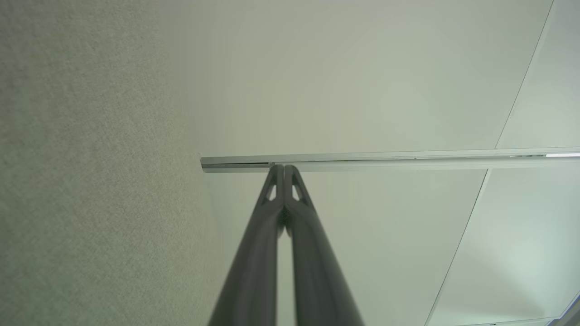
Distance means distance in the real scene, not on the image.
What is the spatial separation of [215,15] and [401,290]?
136.4 cm

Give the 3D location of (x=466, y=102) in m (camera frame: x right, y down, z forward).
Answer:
(0.537, -0.157, 0.675)

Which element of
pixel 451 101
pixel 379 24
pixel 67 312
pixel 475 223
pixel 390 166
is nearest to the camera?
pixel 67 312

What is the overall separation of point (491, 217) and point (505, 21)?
722 millimetres

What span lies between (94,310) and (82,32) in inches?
8.69

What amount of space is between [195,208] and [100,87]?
0.789 ft

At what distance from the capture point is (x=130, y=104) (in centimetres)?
22.4

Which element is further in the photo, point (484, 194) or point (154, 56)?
point (484, 194)

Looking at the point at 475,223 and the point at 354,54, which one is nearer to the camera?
the point at 354,54

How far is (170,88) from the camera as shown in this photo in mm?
319

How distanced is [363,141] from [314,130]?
16.8 centimetres

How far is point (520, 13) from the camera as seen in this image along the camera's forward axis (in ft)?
1.838

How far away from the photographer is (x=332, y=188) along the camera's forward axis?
815 millimetres

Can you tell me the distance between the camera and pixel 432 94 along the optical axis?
2.183 ft

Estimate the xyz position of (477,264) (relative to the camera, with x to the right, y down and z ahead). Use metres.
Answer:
(0.840, 0.505, 0.972)

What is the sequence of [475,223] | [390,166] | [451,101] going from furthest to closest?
[475,223]
[390,166]
[451,101]

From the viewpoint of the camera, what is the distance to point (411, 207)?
2.825 ft

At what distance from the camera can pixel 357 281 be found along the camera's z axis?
104.1 centimetres

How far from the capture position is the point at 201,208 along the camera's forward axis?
1.333 ft

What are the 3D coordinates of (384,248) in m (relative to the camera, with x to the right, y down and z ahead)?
(0.399, 0.411, 0.952)

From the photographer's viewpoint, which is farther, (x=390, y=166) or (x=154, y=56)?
(x=390, y=166)

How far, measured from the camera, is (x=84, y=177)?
16.4 centimetres

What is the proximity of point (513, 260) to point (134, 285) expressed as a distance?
54.83 inches
